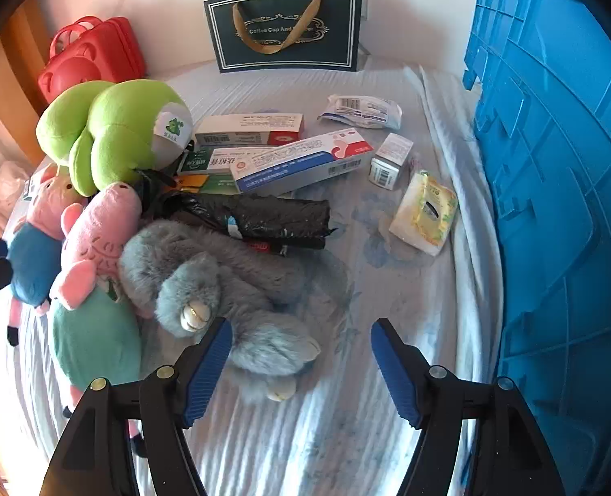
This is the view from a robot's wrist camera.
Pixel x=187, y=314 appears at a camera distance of 131 mm.
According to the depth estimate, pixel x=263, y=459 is 130 mm from the camera.
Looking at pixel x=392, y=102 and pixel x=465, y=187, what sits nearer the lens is pixel x=465, y=187.
